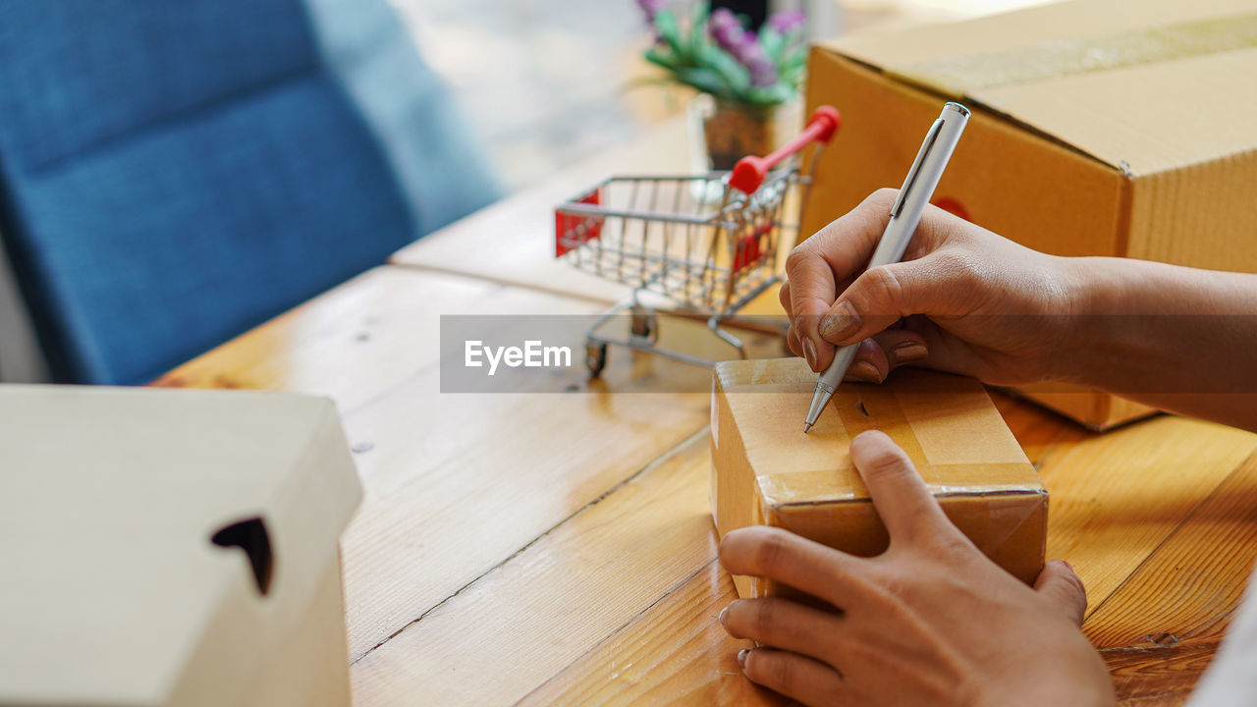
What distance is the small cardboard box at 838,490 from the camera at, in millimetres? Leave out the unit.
397
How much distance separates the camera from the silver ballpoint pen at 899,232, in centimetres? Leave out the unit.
45.8
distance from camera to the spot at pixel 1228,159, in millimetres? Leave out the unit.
491
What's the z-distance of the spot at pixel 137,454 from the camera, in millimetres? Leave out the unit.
330
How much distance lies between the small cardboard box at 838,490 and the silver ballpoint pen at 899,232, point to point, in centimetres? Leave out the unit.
10.7
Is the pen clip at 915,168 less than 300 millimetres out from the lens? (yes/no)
no
